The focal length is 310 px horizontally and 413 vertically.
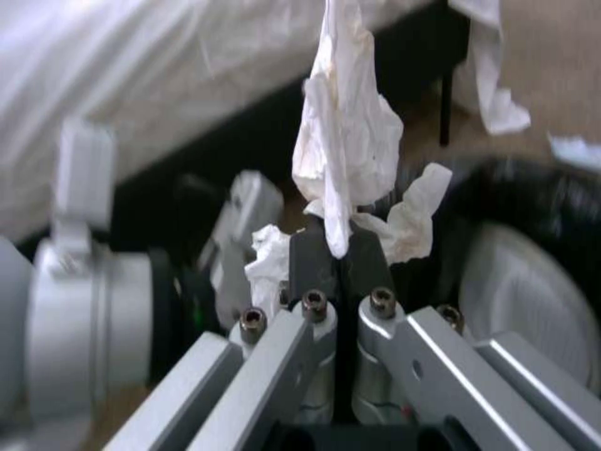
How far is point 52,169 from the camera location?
0.504 m

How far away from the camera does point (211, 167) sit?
644mm

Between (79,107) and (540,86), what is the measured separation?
44.87 inches

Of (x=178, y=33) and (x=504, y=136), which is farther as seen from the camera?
(x=504, y=136)

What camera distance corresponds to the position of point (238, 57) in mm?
557

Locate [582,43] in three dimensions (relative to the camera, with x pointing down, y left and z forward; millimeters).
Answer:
(-419, -857, 928)

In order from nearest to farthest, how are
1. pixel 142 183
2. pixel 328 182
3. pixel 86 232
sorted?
pixel 328 182, pixel 86 232, pixel 142 183

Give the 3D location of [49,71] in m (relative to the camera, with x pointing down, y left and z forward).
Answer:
(-0.180, 0.386, 0.467)

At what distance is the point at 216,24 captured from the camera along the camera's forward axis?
0.517 metres

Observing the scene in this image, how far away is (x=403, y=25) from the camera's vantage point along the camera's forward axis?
65.1 cm

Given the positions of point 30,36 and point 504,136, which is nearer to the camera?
point 30,36

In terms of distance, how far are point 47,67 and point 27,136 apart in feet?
0.286

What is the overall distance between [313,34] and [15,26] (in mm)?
471

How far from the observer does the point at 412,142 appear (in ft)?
2.964

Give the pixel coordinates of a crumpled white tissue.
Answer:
(345, 138)

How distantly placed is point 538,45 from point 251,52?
3.212 feet

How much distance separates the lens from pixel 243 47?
1.816 feet

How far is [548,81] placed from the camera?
88.4cm
